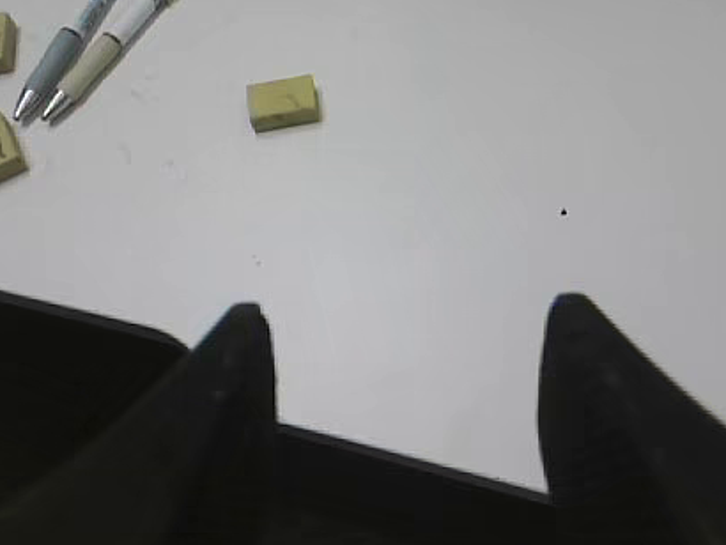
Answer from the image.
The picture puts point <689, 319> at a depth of 335 millimeters.
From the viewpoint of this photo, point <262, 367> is 112 millimeters away.
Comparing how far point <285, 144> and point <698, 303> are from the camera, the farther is point <285, 144>.
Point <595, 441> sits 96 millimeters from the camera.
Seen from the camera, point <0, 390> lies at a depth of 1099 millimeters.
